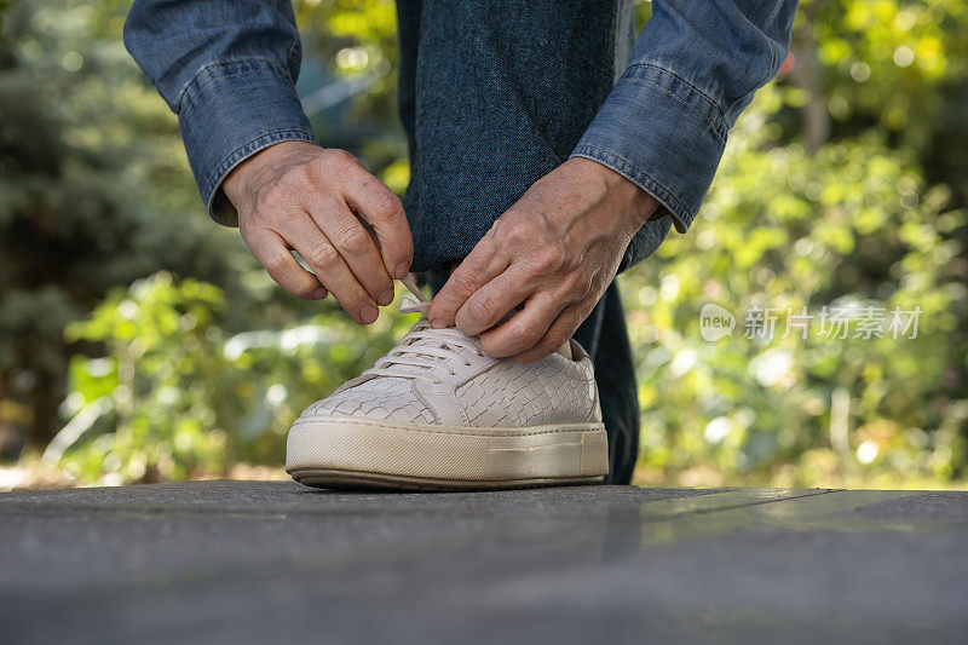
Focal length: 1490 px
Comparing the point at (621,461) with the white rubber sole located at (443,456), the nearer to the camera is the white rubber sole located at (443,456).
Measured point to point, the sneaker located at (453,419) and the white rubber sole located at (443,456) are 3.0 centimeters apart.
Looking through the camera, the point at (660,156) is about 112.7 centimeters away.
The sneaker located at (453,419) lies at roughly 109.6 centimeters from the camera.
